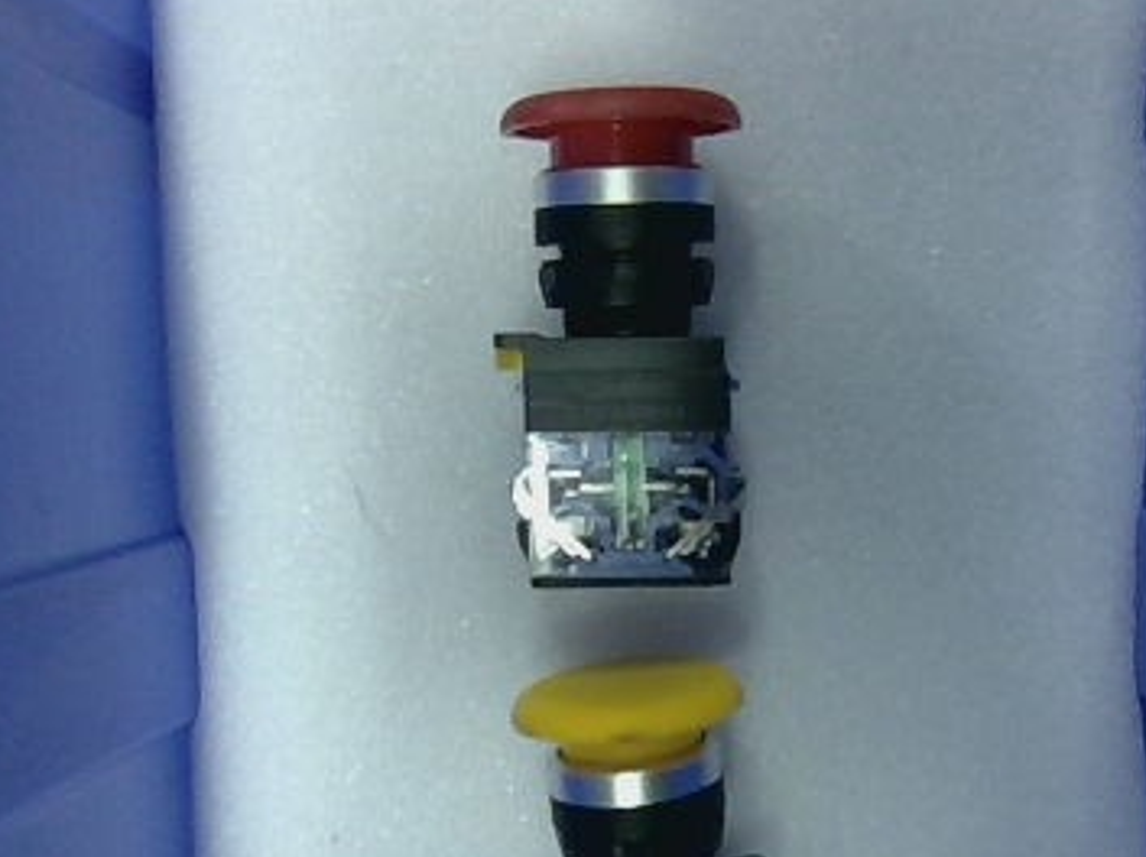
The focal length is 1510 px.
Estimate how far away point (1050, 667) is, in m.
0.269
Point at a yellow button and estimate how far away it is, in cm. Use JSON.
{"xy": [624, 715], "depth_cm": 24.2}
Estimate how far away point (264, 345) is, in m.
0.264
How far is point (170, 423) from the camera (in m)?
0.265
